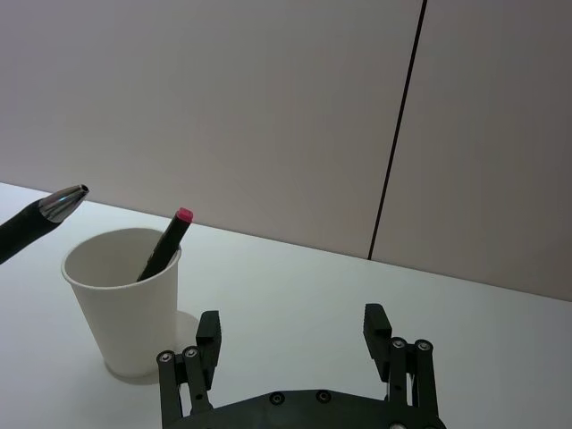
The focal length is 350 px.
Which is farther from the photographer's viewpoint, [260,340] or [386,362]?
[260,340]

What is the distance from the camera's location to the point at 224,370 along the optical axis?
1.081 ft

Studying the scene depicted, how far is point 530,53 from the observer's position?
0.34m

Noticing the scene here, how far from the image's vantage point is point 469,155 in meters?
0.40

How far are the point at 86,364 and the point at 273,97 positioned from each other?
348mm

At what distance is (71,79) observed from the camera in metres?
0.49

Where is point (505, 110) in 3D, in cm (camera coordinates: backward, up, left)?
(-36.7, 11.0, -23.2)

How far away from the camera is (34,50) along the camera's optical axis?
1.589 ft

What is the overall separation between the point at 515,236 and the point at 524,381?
166 mm

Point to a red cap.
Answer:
(184, 215)

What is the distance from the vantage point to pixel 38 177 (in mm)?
590

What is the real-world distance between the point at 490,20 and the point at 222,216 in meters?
0.40

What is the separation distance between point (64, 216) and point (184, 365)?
7.7 centimetres

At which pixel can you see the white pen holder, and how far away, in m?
(121,299), 0.255 m

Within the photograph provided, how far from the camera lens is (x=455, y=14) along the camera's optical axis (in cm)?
34.3

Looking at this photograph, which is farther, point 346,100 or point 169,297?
point 346,100

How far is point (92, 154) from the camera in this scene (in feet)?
1.77

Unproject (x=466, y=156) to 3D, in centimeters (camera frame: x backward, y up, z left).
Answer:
(-40.0, 6.6, -20.8)

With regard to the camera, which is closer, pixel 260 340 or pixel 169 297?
pixel 169 297
